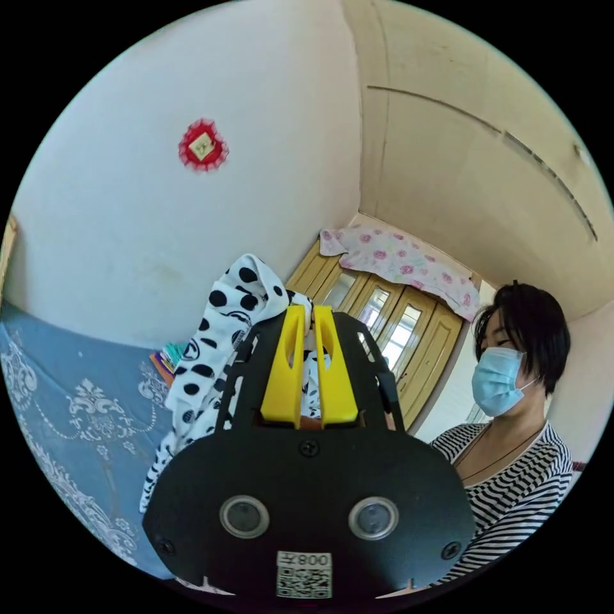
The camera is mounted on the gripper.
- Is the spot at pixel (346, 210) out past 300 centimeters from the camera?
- No.
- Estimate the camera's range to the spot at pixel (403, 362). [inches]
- 70.8 inches.
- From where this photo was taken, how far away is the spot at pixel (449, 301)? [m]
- 1.680 meters.
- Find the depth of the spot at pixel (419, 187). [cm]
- 187.8 centimeters.
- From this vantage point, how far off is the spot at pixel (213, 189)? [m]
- 0.826 meters.
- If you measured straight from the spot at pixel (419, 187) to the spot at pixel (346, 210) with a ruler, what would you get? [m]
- 1.142 meters.
